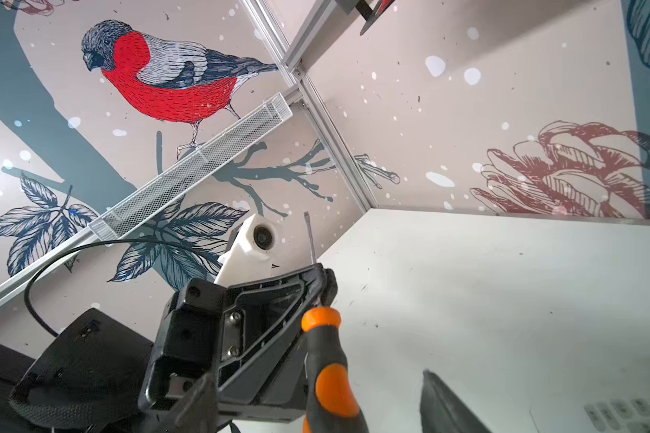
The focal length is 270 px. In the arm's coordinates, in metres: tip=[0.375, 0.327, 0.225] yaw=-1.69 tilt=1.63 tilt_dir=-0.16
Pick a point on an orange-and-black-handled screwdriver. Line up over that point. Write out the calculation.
Orange-and-black-handled screwdriver: pixel (335, 430)
Where the gripper would land: (330, 402)
Offset right in the image ~ 0.001 m
Offset up in the image ~ -0.009 m
Image right, in the arm's axes = (cos(yaw), sin(yaw)) = (cos(-1.69), sin(-1.69)) = (-0.119, -0.993)
Image up, in the arm's axes = (-sin(yaw), cos(yaw)) = (0.993, -0.119)
Move = offset right * image right + offset up * image up = 0.001 * (-0.119, -0.993) + (-0.009) * (0.993, -0.119) = (-0.009, 0.000) m
New position = tip + move = (0.375, 0.327) + (-0.009, 0.000) = (0.366, 0.327) m
Length of the move = sqrt((-0.009)**2 + 0.000**2) = 0.009 m
Already lined up (within 0.02 m)? 0.009 < 0.02, so yes
